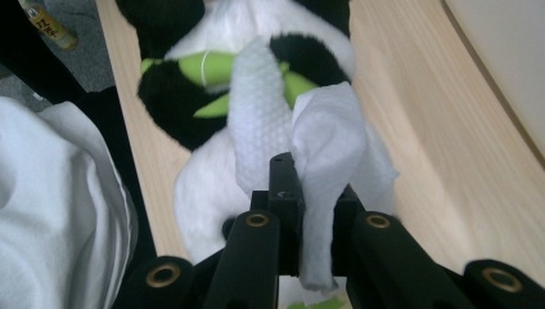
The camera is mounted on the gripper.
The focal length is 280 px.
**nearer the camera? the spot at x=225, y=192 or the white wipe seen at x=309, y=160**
The white wipe seen at x=309, y=160.

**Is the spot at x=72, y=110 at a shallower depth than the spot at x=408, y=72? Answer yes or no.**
No.

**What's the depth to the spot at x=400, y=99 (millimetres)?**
255 mm.

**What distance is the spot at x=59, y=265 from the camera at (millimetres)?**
252 mm.

